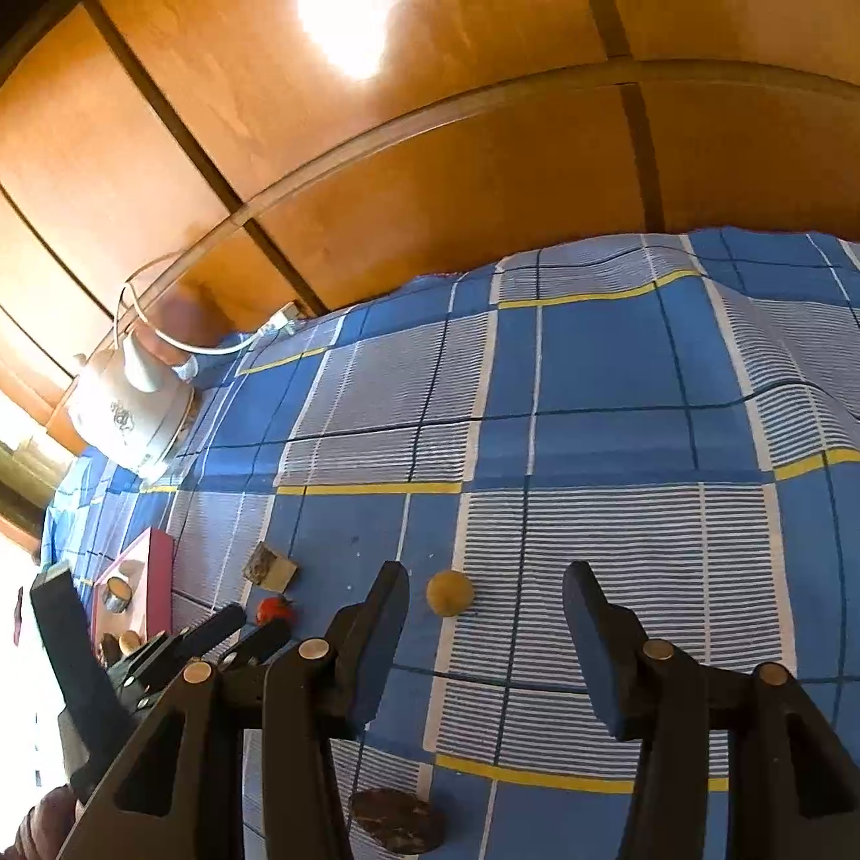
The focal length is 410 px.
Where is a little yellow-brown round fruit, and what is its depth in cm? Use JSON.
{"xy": [451, 593], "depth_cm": 19.3}
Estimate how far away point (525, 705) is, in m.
0.17
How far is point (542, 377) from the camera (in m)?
0.26
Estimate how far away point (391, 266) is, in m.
0.38
